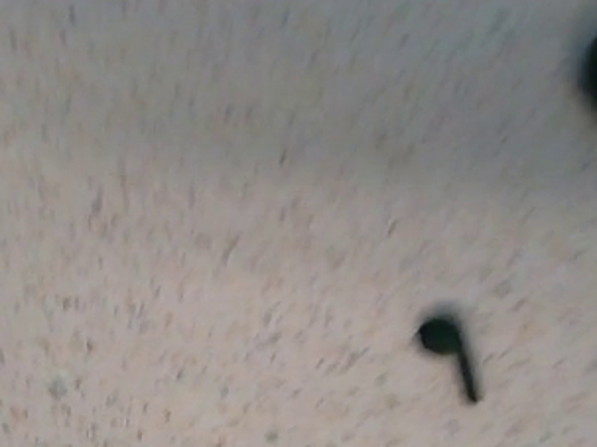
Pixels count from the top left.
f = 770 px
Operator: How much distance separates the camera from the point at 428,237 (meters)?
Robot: About 0.291 m
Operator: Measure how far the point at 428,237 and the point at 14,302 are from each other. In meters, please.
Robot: About 0.158 m
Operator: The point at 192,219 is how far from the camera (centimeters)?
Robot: About 29.4 cm
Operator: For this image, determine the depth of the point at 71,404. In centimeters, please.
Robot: About 27.7 cm
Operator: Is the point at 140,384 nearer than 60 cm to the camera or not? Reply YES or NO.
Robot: YES
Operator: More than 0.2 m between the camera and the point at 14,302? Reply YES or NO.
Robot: YES
